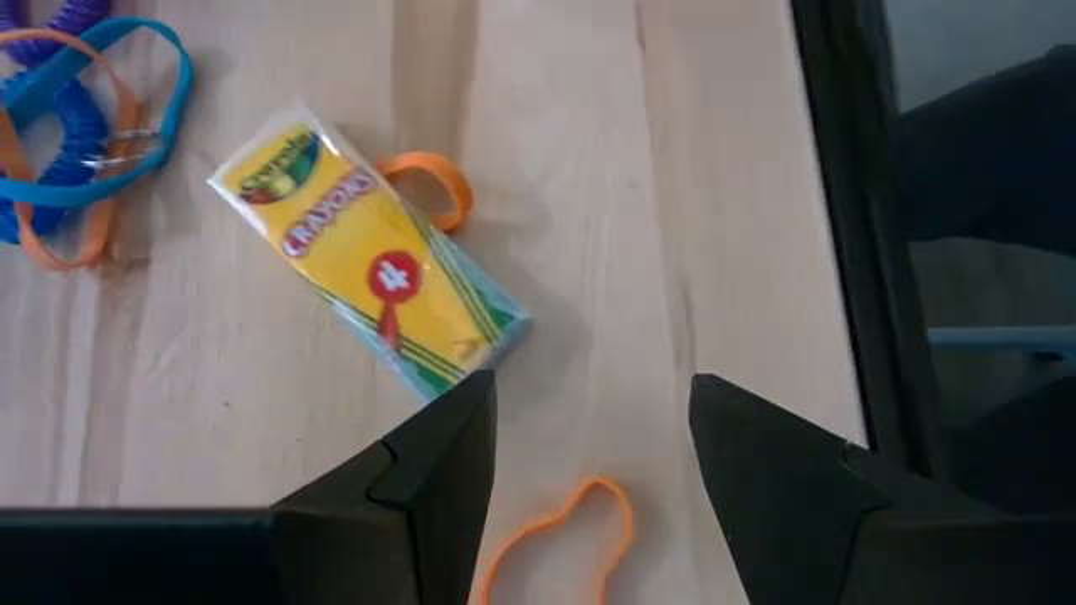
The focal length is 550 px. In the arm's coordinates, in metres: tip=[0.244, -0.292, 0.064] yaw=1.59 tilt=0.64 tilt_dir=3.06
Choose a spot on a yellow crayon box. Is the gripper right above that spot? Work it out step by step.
Yellow crayon box: at (439, 320)
Going straight down, the gripper lands at: (566, 421)
Gap right in the picture ≈ -0.036 m
Gap up in the picture ≈ 0.026 m
Picture right, in the arm's axes = (cos(yaw), sin(yaw)) = (cos(1.59), sin(1.59)) = (-0.019, 1.000)
Picture up, in the arm's axes = (-sin(yaw), cos(yaw)) = (-1.000, -0.019)
Move = gap right × picture right + gap up × picture up = -0.036 × (-0.019, 1.000) + 0.026 × (-1.000, -0.019) = (-0.025, -0.036) m
New position = tip + move = (0.244, -0.292) + (-0.025, -0.036) = (0.219, -0.328) m
Distance to move = √((-0.025)² + (-0.036)²) = 0.044 m
Lined up (within 0.02 m)? 0.044 ≥ 0.02, so no
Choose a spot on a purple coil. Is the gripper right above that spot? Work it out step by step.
Purple coil: at (31, 49)
Going straight down, the gripper lands at: (566, 421)
Gap right in the picture ≈ -0.174 m
Gap up in the picture ≈ 0.119 m
Picture right, in the arm's axes = (cos(yaw), sin(yaw)) = (cos(1.59), sin(1.59)) = (-0.019, 1.000)
Picture up, in the arm's axes = (-sin(yaw), cos(yaw)) = (-1.000, -0.019)
Move = gap right × picture right + gap up × picture up = -0.174 × (-0.019, 1.000) + 0.119 × (-1.000, -0.019) = (-0.116, -0.176) m
New position = tip + move = (0.244, -0.292) + (-0.116, -0.176) = (0.128, -0.468) m
Distance to move = √((-0.116)² + (-0.176)²) = 0.211 m
Lined up (within 0.02 m)? 0.211 ≥ 0.02, so no
